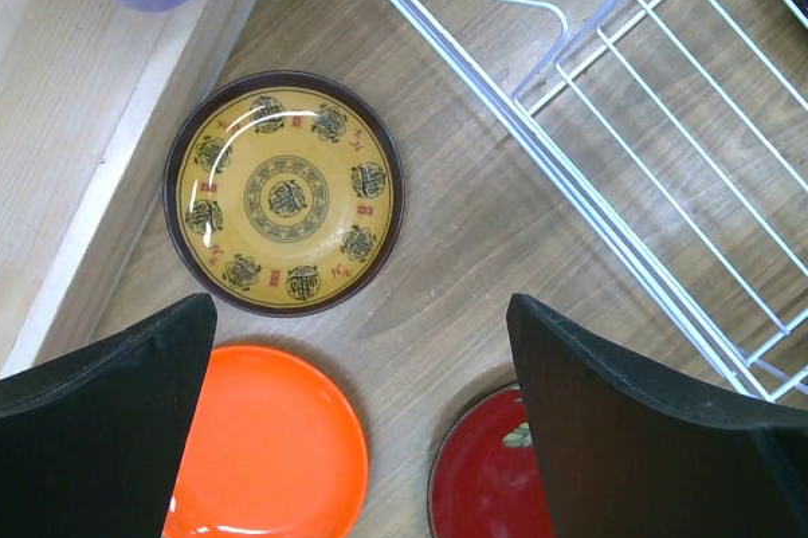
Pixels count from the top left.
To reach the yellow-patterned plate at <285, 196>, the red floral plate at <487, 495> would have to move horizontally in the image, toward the left.
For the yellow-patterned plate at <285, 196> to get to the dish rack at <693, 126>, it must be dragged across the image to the right.
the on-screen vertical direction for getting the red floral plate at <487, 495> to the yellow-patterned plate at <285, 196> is up
